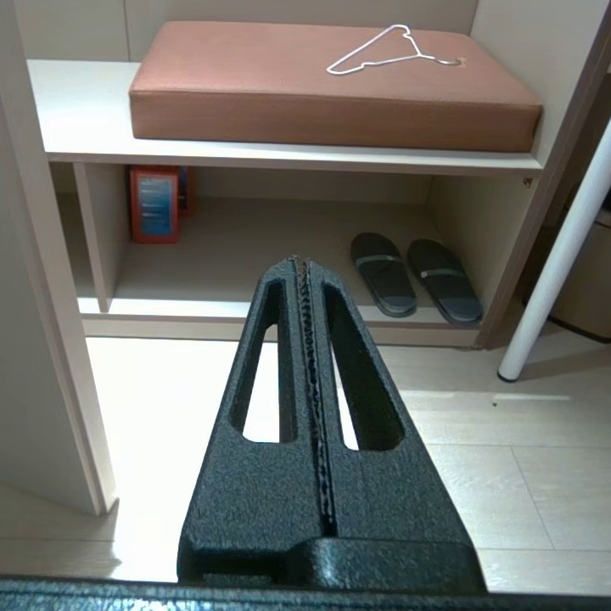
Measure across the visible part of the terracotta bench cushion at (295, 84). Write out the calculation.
Actual size ≈ 67.0 cm
Edges: (134, 78), (533, 93)
Size in pixels = √((533 - 134)² + (93 - 78)²) = 399 px
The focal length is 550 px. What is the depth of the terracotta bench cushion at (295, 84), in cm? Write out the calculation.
Distance = focal length · actual size / size in pixels = 550 · 67.0 / 399 = 92.4 cm
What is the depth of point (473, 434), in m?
0.969
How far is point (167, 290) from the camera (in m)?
1.183
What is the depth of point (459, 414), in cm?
100.2
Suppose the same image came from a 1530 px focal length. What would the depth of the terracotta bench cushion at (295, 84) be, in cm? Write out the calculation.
Distance = focal length · actual size / size in pixels = 1530 · 67.0 / 399 = 256.9 cm
